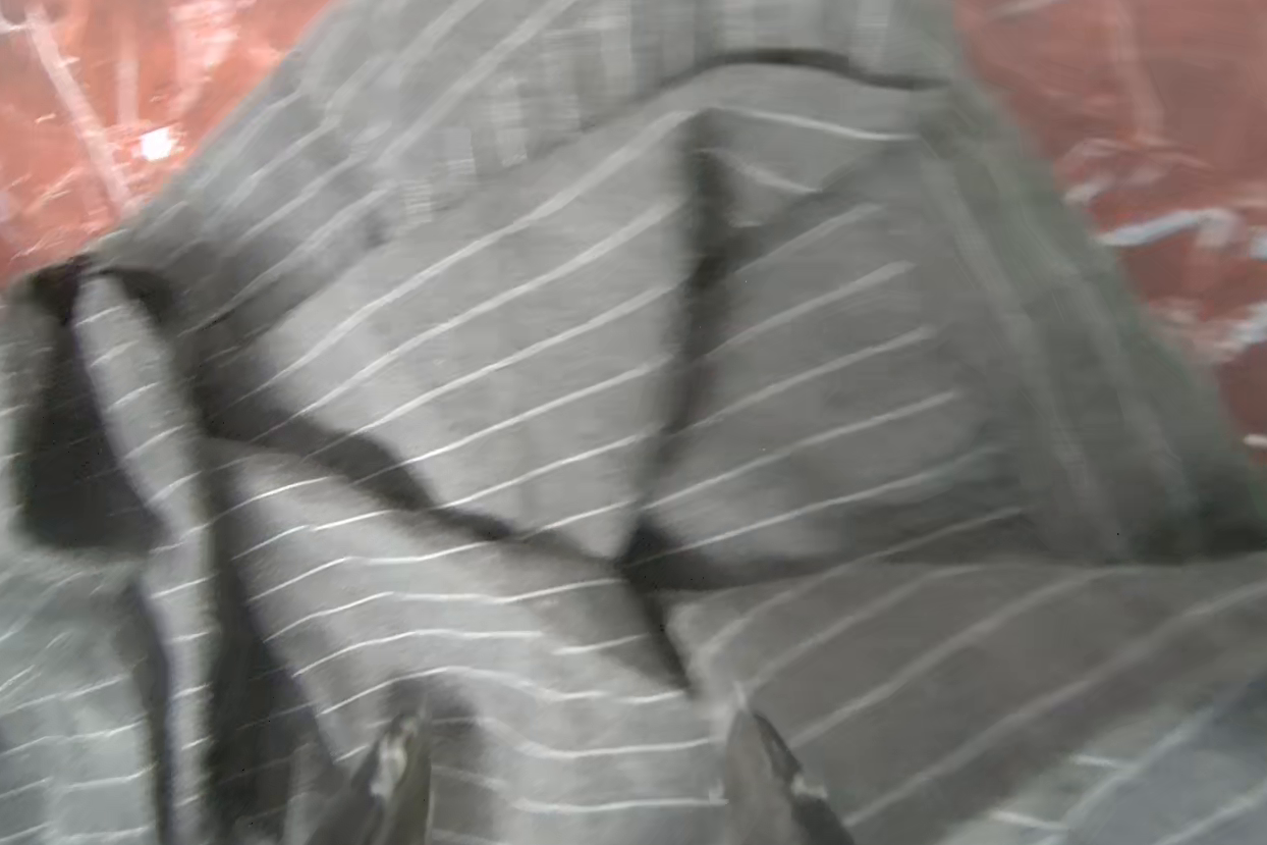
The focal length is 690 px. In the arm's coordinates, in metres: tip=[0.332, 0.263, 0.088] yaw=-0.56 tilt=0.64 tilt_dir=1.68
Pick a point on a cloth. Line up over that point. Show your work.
Cloth: at (618, 378)
Where the gripper would land: (672, 615)
Gap right in the image ≈ -0.009 m
Gap up in the image ≈ 0.046 m
Image right, in the arm's axes = (cos(yaw), sin(yaw)) = (cos(-0.56), sin(-0.56)) = (0.847, -0.531)
Image up, in the arm's axes = (-sin(yaw), cos(yaw)) = (0.531, 0.847)
Move = gap right * image right + gap up * image up = -0.009 * (0.847, -0.531) + 0.046 * (0.531, 0.847) = (0.017, 0.044) m
Goal = tip + move = (0.332, 0.263) + (0.017, 0.044) = (0.349, 0.307) m
Distance to move = sqrt(0.017^2 + 0.044^2) = 0.047 m
Lined up to begin with (within 0.02 m)? 0.047 >= 0.02, so no
